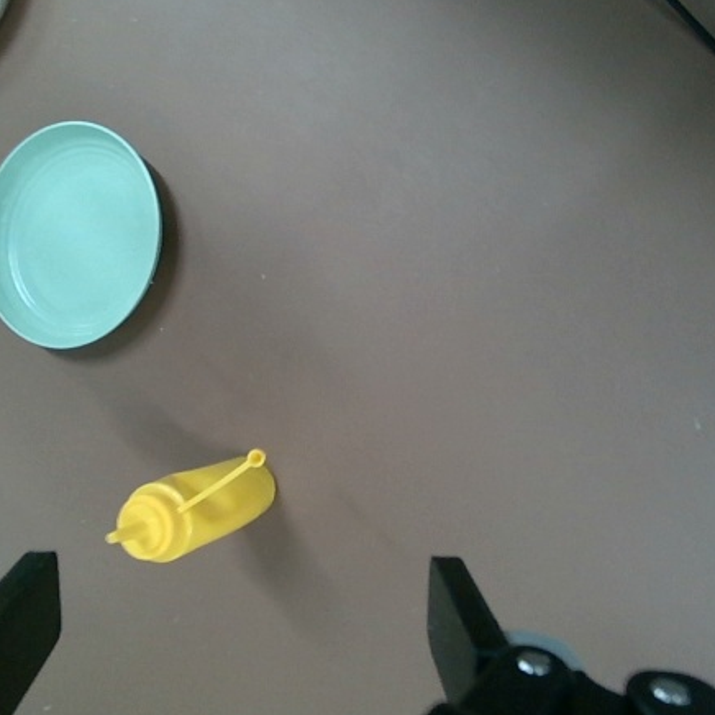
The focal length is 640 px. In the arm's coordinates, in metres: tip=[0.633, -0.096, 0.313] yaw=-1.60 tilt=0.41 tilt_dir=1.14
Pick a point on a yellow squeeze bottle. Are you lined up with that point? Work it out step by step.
Yellow squeeze bottle: pixel (197, 509)
Where the gripper would land: (433, 435)
Offset right in the image ≈ -0.118 m
Offset up in the image ≈ -0.031 m
Image right, in the arm's axes = (cos(yaw), sin(yaw)) = (cos(-1.60), sin(-1.60)) = (-0.029, -1.000)
Image up, in the arm's axes = (-sin(yaw), cos(yaw)) = (1.000, -0.029)
Move = offset right × image right + offset up × image up = -0.118 × (-0.029, -1.000) + (-0.031) × (1.000, -0.029) = (-0.028, 0.119) m
Target = tip + move = (0.633, -0.096) + (-0.028, 0.119) = (0.605, 0.023) m
Length of the move = √((-0.028)² + 0.119²) = 0.122 m
Lined up (within 0.02 m)? 0.122 ≥ 0.02, so no
